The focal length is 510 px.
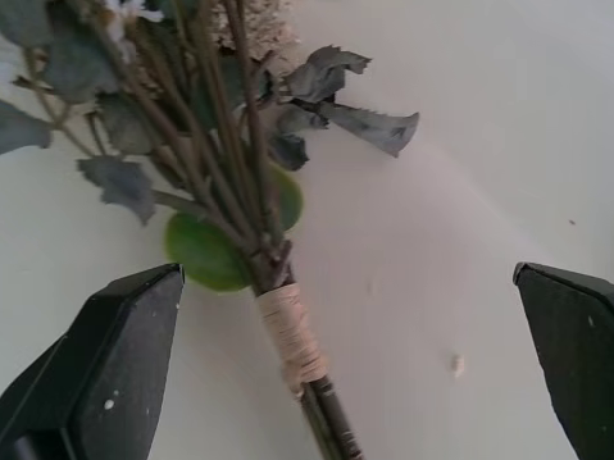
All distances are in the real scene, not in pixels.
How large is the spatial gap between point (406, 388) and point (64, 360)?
0.128 m

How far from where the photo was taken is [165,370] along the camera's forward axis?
0.089 m

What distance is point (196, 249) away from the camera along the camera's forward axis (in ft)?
0.515

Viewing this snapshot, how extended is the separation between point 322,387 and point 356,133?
9.7cm

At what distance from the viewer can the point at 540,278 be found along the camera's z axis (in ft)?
0.301

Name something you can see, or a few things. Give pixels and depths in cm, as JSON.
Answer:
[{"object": "bushy bouquet", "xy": [226, 128], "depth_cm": 14.6}]

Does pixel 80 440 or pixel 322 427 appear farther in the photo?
pixel 322 427

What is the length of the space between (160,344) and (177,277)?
0.052 ft

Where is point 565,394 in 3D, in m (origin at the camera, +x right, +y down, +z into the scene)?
(0.044, 0.028, 0.085)

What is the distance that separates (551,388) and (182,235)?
111 millimetres

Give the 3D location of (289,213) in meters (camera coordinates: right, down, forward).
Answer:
(-0.006, -0.006, 0.178)

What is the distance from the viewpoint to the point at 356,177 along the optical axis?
0.626 ft

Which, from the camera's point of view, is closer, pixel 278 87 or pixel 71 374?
pixel 71 374

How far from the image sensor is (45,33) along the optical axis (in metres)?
0.122

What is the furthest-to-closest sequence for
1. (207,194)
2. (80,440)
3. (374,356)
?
(374,356), (207,194), (80,440)

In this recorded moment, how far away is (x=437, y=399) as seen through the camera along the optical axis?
17.0cm

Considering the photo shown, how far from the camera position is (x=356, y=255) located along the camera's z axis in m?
0.181

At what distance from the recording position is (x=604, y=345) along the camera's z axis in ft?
0.240
